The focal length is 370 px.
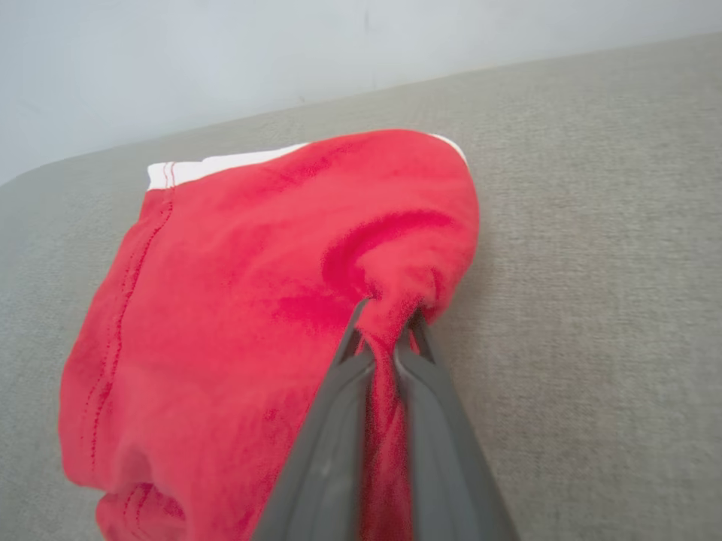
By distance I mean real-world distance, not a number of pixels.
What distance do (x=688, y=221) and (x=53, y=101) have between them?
2.612 ft

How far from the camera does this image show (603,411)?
112 millimetres

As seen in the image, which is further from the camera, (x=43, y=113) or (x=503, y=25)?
(x=43, y=113)

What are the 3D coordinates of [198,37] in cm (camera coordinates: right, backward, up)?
(-18.6, -46.1, 27.1)

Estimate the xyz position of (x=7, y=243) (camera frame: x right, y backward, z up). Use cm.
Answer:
(-39.1, -43.8, 3.0)

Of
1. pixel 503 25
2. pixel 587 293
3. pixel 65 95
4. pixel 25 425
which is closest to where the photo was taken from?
pixel 587 293

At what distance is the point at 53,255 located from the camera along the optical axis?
0.356m

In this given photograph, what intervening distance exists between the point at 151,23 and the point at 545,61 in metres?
0.449

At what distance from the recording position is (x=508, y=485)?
11.1 cm

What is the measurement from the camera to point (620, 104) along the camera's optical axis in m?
0.196

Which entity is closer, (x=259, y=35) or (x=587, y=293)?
(x=587, y=293)

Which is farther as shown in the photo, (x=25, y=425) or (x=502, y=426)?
(x=25, y=425)

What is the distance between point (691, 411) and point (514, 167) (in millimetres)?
140

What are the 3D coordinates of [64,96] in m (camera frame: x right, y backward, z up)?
(-0.436, -0.591, 0.256)

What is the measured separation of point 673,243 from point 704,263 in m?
0.014

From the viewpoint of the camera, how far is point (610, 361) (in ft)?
0.392

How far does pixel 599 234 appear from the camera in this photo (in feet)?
0.494

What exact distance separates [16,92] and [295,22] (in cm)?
49.8

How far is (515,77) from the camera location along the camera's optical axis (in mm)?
256

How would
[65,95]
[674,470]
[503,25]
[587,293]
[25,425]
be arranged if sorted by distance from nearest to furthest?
[674,470]
[587,293]
[25,425]
[503,25]
[65,95]

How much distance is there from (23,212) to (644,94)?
25.55 inches

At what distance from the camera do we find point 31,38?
0.525 metres

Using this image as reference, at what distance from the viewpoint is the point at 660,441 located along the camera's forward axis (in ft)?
0.330
